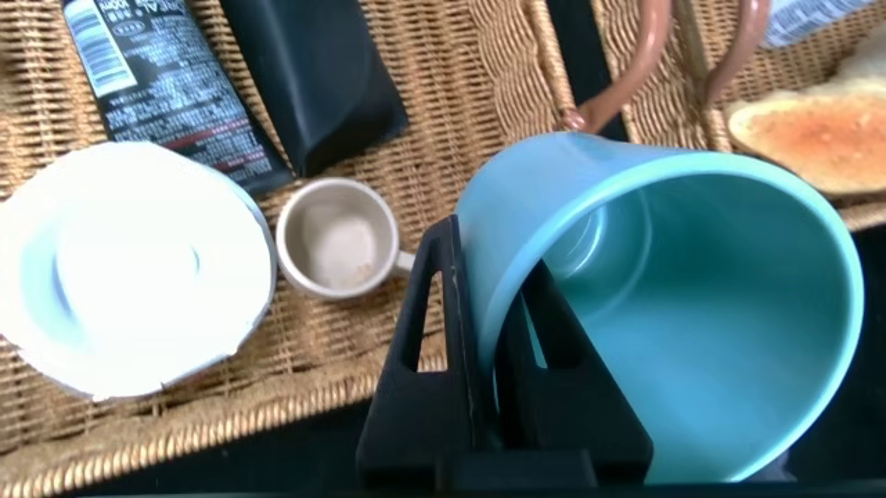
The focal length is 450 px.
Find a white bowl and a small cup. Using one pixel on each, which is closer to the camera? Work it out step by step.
White bowl: at (132, 270), depth ≈ 19.2 cm
Small cup: at (332, 238), depth ≈ 23.3 cm
Compare the depths: 19.2 < 23.3
Closer: white bowl
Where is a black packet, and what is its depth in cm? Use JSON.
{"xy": [165, 83], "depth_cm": 20.2}
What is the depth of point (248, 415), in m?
0.168
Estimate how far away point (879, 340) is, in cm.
35.5
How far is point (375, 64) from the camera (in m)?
0.233
